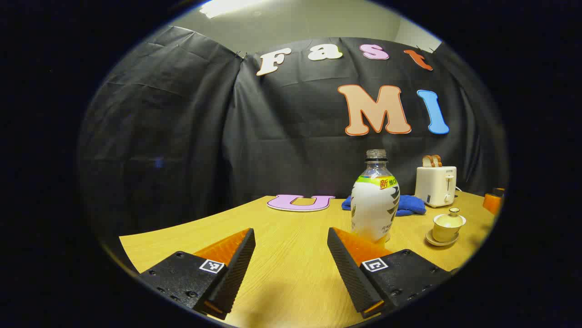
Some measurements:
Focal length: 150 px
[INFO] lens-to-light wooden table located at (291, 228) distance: 39 centimetres
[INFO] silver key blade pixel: Silver key blade not found
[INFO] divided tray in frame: NO
